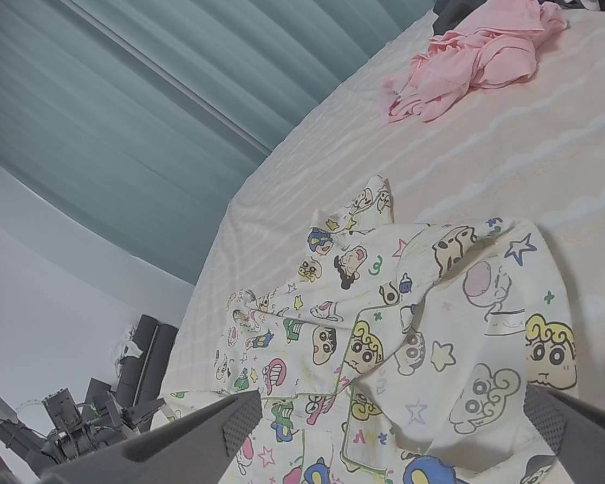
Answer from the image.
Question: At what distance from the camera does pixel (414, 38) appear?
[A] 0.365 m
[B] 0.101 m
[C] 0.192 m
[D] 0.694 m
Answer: [D] 0.694 m

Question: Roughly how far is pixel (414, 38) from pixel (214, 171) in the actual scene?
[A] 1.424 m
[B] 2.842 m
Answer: [A] 1.424 m

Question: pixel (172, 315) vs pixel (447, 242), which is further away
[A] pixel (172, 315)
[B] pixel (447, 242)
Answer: [A] pixel (172, 315)

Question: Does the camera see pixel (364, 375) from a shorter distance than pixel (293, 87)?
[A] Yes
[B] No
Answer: [A] Yes

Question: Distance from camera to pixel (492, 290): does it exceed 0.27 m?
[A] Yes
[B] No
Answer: [B] No

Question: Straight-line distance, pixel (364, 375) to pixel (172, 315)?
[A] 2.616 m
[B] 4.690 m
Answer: [A] 2.616 m

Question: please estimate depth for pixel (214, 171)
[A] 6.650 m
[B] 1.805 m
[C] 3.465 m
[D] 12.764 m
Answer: [B] 1.805 m

